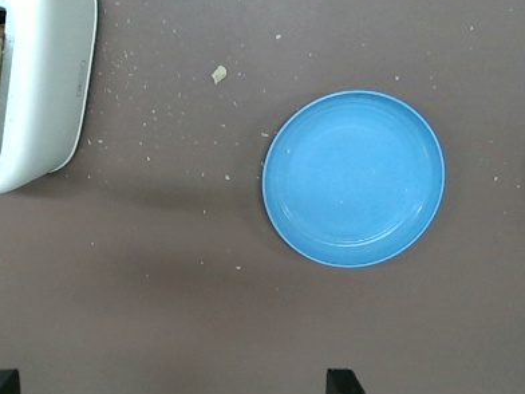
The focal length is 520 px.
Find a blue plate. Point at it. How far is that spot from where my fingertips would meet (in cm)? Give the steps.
Where the fingertips would meet: at (175, 380), depth ≈ 16.4 cm
Blue plate: at (354, 170), depth ≈ 58.5 cm
Ahead = object depth - fingertip depth = 58.5 - 16.4 = 42.1 cm
Right of the fingertips ≈ 17.5 cm
Down from the fingertips ≈ -7.7 cm
Distance = √(ahead² + right² + down²) = √(42.1² + 17.5² + (-7.7)²) = 46.2 cm
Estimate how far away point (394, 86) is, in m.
0.57
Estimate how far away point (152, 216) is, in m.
0.61
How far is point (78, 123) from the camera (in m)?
0.57
